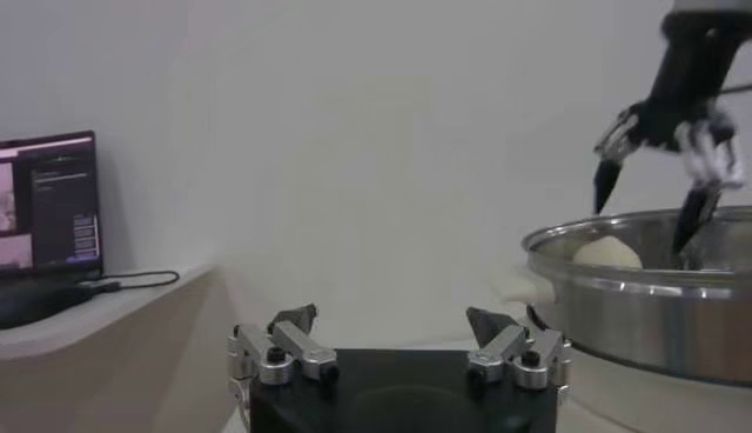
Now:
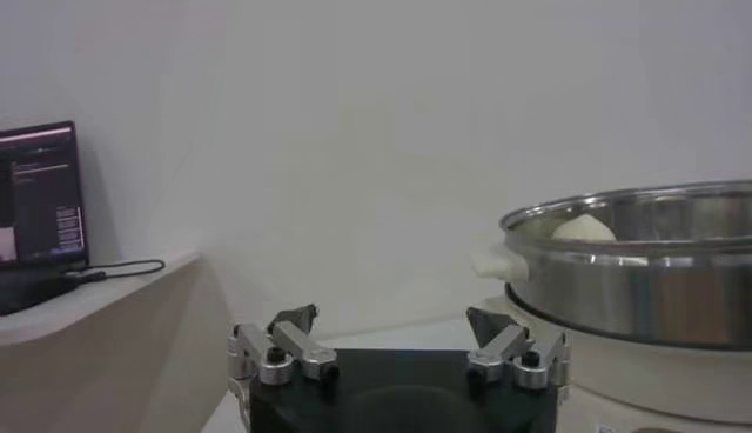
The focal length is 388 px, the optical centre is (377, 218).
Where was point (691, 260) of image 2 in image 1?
[729, 292]
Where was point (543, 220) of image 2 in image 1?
[565, 241]
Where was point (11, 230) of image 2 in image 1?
[28, 237]
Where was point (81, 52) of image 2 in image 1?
[103, 64]
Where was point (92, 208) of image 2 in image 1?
[108, 217]
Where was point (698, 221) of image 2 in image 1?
[730, 248]
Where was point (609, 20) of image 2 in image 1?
[629, 38]
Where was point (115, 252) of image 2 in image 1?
[130, 262]
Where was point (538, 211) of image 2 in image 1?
[561, 231]
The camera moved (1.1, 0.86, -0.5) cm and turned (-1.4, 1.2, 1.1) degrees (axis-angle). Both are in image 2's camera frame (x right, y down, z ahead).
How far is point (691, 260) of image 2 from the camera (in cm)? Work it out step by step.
In image 1: (729, 292)
Lens distortion: small
Without the rotation = (729, 292) rotated by (1.4, -1.2, -1.1) degrees = (714, 274)
Parallax in x = 714 - 691 = 23 px
Pixels from centre = 714 - 377 = 337 px
Depth = (focal length × move right - pixels from centre × move ahead) / parallax = (388 × 1.1 - 337 × (-0.5)) / 23 = (426.8 - (-168.5)) / 23 = 595.3 / 23 = 25.9 cm
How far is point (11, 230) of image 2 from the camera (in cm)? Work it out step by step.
In image 1: (28, 237)
Lens distortion: small
Without the rotation = (28, 237) rotated by (1.4, -1.2, -1.1) degrees = (14, 235)
Parallax in y = 235 - 230 = 5 px, too small to triangulate
Estimated depth ≈ 65.8 cm
